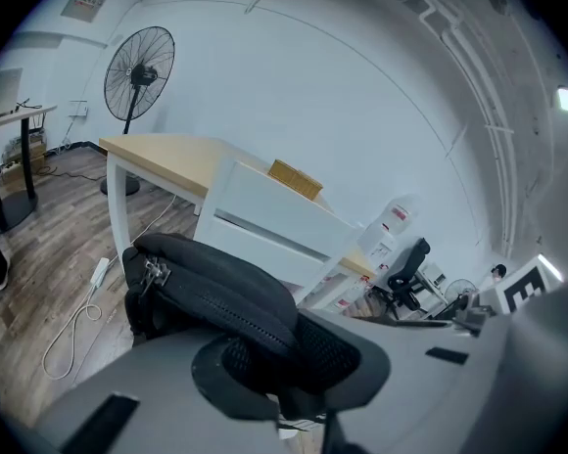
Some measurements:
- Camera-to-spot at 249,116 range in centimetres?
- Around 115 cm.
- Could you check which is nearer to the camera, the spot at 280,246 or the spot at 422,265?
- The spot at 280,246 is in front.
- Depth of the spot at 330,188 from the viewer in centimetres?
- Close to 144 cm.
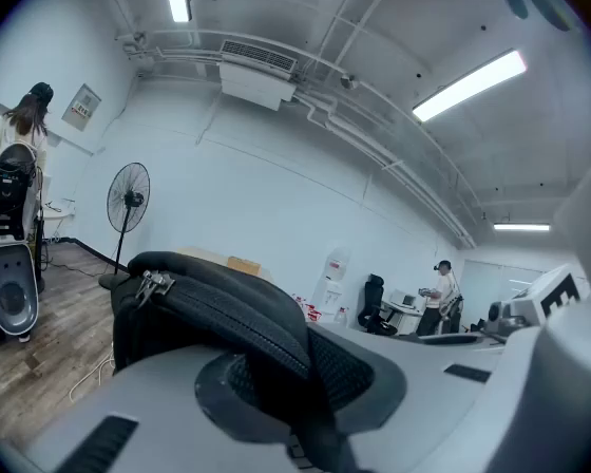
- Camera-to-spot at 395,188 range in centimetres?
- Around 277 cm.
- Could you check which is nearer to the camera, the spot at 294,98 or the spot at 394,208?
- The spot at 294,98 is in front.
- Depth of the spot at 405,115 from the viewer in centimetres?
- Close to 157 cm.
